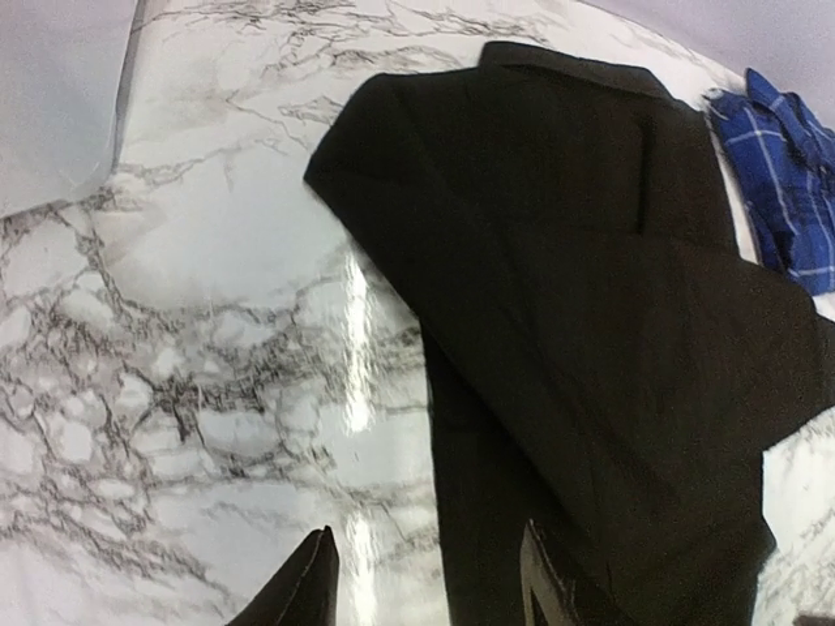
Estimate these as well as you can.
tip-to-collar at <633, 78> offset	Right: 15.5 centimetres; up: 14.0 centimetres; forward: 26.3 centimetres
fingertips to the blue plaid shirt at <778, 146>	40.5 centimetres
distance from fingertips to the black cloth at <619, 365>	18.1 centimetres
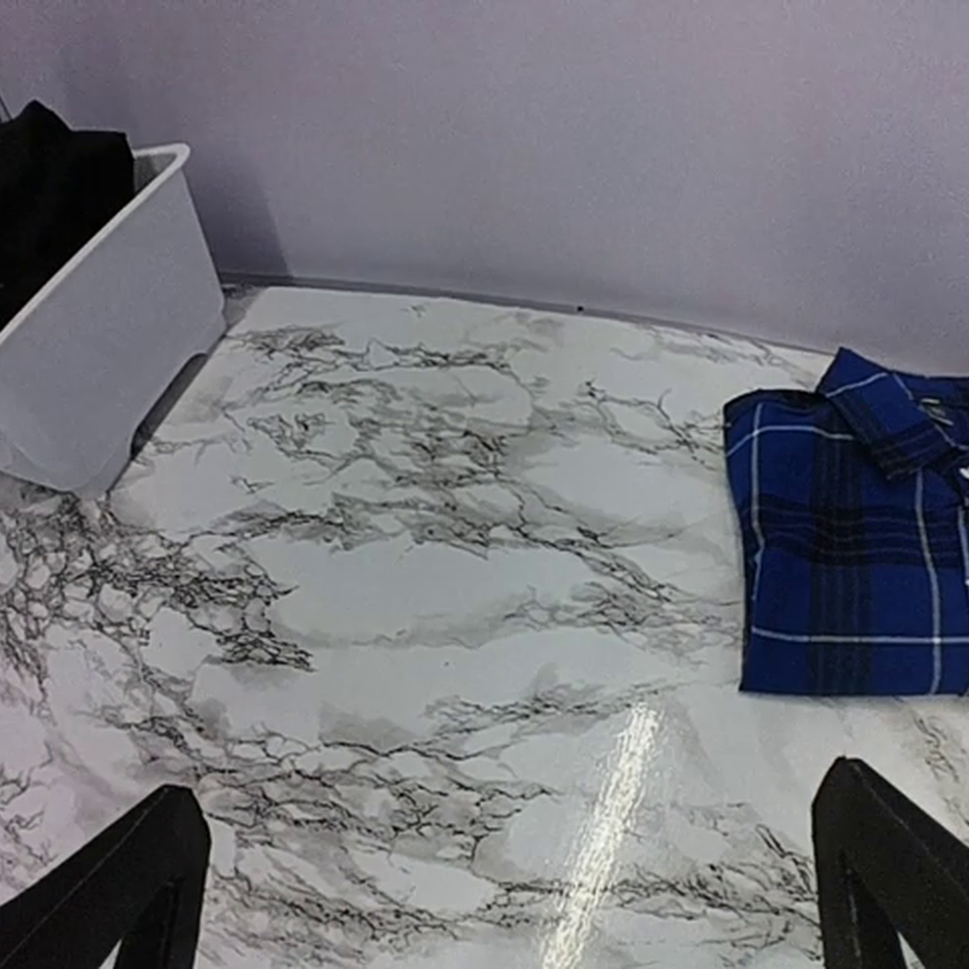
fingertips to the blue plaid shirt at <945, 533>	34.4 centimetres
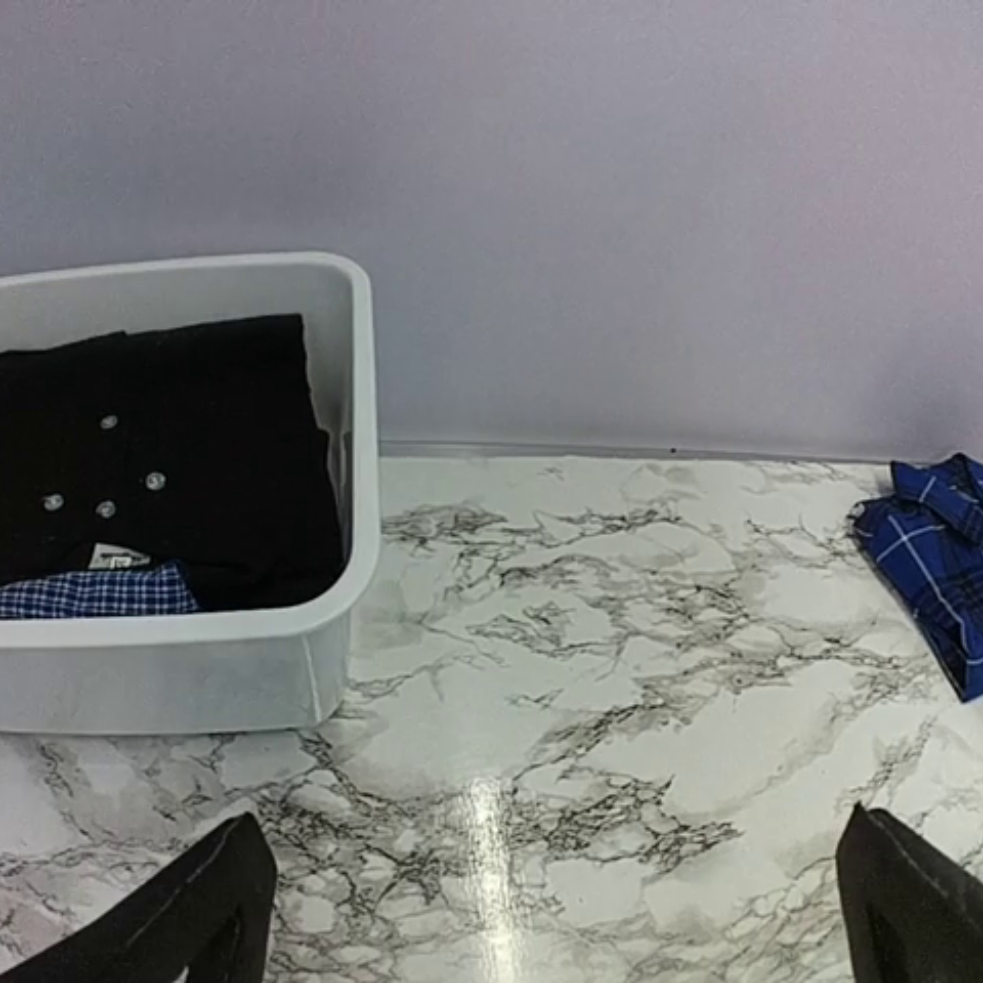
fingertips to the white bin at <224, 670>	25.9 centimetres
